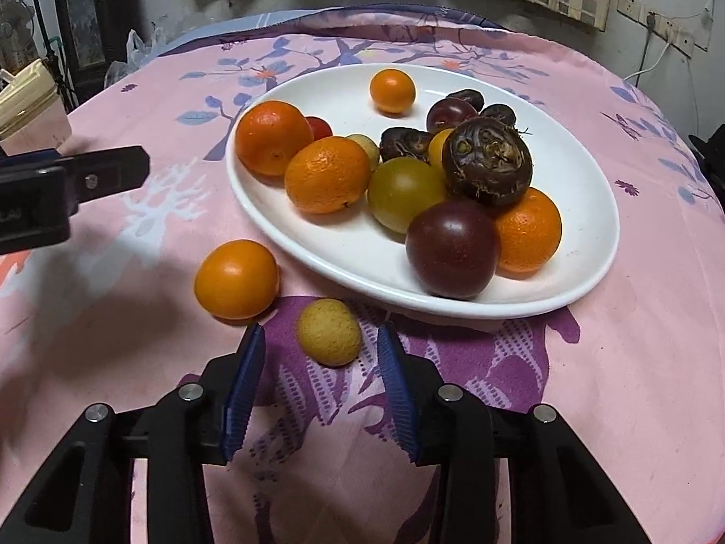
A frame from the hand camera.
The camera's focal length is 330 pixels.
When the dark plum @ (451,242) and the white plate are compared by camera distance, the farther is the white plate.
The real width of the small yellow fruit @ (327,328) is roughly 0.023m.
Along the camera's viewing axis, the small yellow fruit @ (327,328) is 0.120m out.
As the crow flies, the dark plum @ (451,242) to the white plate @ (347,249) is 0.058m.
